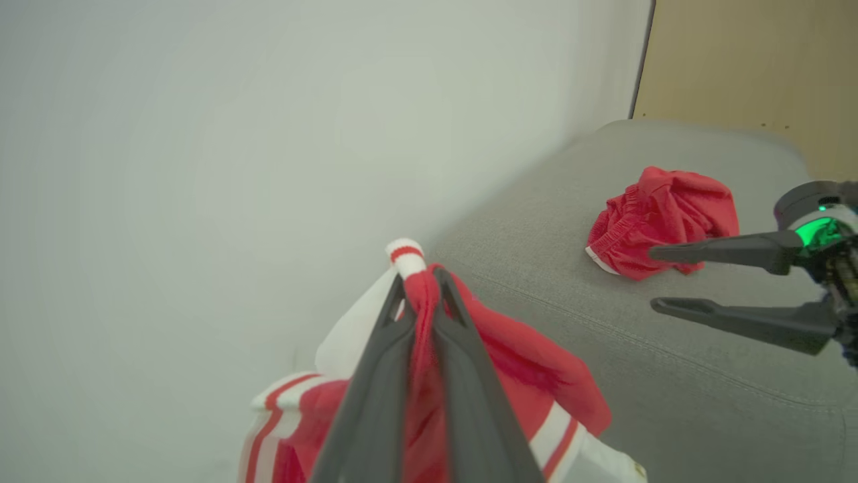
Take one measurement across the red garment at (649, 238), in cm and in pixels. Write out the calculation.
Physical size ≈ 15.3 cm
Endpoints: (614, 271), (713, 179)
Size in the image = √((713 - 614)² + (271 - 179)²) = 135 px
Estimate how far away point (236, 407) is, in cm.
45.5
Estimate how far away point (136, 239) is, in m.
0.32
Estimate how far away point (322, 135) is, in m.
0.43
